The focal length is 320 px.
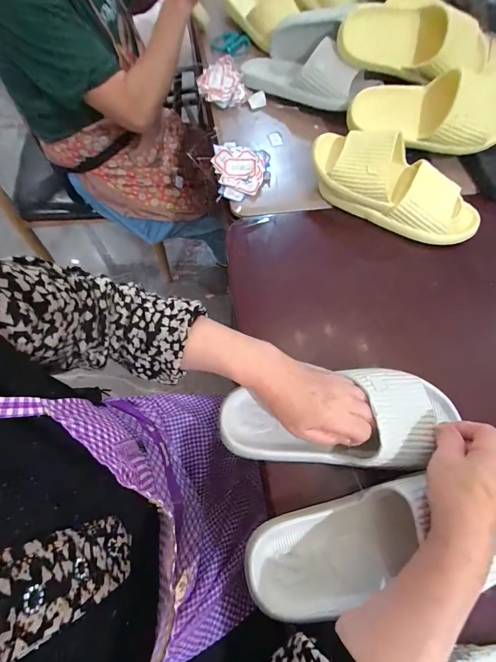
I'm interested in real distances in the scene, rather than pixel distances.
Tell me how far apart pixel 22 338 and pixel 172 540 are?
0.17 meters

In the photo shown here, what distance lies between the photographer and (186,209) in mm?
899

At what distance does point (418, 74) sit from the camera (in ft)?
1.82

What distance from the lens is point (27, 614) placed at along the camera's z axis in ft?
0.50

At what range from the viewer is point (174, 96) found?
66.27 inches

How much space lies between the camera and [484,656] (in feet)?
0.94

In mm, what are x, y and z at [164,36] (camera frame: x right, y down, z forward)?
(-152, -536, 587)

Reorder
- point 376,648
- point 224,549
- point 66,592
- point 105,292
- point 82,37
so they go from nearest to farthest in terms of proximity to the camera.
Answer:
point 66,592, point 376,648, point 105,292, point 224,549, point 82,37

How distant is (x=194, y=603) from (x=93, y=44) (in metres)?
0.93

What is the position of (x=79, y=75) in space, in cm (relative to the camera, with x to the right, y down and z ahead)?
(-32.0, -48.4, 61.0)

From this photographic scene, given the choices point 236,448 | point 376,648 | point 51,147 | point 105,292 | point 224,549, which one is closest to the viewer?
point 376,648

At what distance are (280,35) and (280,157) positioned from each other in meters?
0.29

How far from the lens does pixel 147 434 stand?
475 mm

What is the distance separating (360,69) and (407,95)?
111 millimetres

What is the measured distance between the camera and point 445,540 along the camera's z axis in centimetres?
25.1

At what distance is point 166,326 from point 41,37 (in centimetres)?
62.7

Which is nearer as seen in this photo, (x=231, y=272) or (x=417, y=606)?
(x=417, y=606)

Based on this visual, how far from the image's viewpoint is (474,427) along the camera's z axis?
1.043 feet

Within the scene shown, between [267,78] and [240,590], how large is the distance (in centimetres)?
91.3

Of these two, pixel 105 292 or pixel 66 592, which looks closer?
pixel 66 592

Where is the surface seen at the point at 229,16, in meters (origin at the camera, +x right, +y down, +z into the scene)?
(-0.043, -0.714, 0.732)

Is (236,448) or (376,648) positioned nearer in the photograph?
(376,648)

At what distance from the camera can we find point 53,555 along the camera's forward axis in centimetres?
18.0
